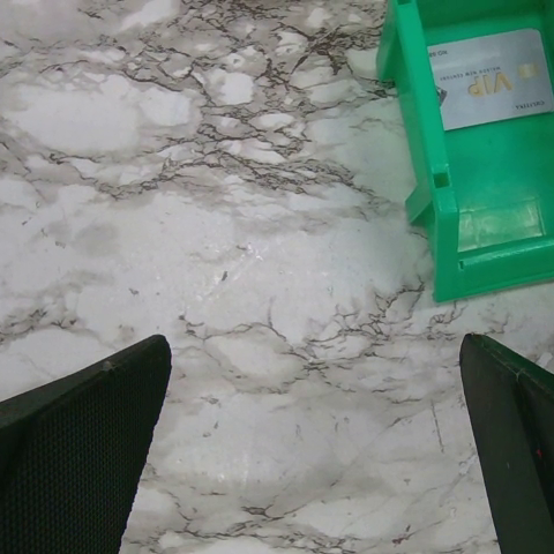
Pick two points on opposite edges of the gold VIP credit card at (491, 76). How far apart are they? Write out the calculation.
True span ≈ 5.3 cm
Opposite edges: (484, 36), (499, 118)
Apparent span = √((499 - 484)² + (118 - 36)²) = 83 px
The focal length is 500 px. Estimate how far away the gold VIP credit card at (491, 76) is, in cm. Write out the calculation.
Distance from the camera = focal length · true span / apparent span = 500 · 5.3 / 83 = 31.9 cm
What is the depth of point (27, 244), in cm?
30.3
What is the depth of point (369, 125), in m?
0.311
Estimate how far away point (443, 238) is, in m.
0.239
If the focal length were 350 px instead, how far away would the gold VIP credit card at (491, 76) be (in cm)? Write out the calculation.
Distance from the camera = focal length · true span / apparent span = 350 · 5.3 / 83 = 22.3 cm
